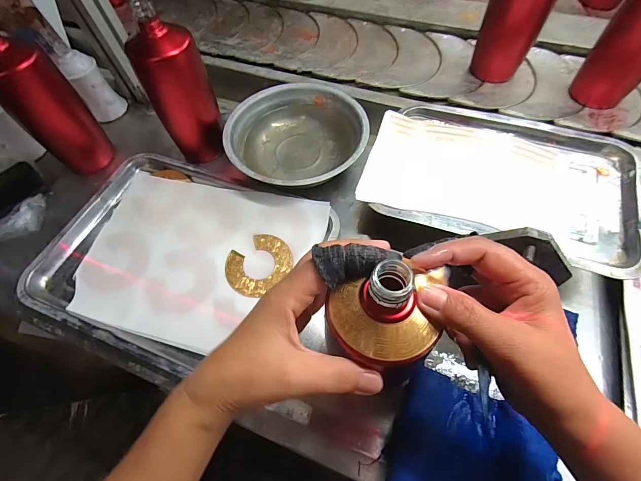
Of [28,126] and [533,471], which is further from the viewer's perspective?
[28,126]

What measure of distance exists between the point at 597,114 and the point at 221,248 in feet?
1.90

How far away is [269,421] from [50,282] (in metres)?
0.33

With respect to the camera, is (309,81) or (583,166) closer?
(583,166)

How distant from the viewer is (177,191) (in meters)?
0.49

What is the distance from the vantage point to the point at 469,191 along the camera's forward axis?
1.401 feet

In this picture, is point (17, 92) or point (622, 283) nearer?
point (622, 283)

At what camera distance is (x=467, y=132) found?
0.46 meters

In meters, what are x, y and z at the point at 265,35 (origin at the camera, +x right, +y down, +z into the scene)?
(-0.105, -0.395, 0.647)

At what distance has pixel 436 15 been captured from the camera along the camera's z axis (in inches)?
24.88

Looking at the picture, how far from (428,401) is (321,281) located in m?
0.18

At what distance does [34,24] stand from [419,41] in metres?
0.63

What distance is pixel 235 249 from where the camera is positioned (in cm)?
43.8

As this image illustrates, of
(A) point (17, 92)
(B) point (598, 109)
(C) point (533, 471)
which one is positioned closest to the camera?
(C) point (533, 471)

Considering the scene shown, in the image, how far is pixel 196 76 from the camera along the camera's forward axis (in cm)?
43.3

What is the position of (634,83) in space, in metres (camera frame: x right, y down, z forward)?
(0.443, -0.221, 0.474)

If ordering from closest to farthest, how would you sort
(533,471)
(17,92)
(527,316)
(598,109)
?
(527,316) → (533,471) → (17,92) → (598,109)

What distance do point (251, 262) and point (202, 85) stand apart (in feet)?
0.81

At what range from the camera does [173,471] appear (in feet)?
0.69

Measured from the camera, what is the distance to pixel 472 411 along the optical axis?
0.31 m

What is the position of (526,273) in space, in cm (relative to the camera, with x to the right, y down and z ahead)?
(12.7, 2.0, 20.7)

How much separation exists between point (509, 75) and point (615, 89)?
14.1cm

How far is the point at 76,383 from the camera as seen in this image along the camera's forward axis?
2.338 feet
